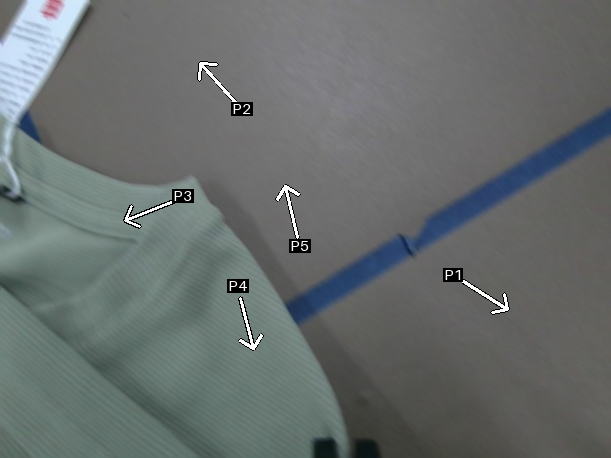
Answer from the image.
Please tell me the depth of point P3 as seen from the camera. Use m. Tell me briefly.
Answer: Maybe 0.203 metres.
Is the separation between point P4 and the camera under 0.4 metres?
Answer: yes
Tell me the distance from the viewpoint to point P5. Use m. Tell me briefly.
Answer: Close to 0.197 metres.
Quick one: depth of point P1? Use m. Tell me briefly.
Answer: 0.168 metres, roughly.
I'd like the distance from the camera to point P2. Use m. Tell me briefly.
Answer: Approximately 0.224 metres.
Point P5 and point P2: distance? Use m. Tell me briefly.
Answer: Roughly 0.084 metres in a straight line.
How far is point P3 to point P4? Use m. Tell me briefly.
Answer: roughly 0.085 metres
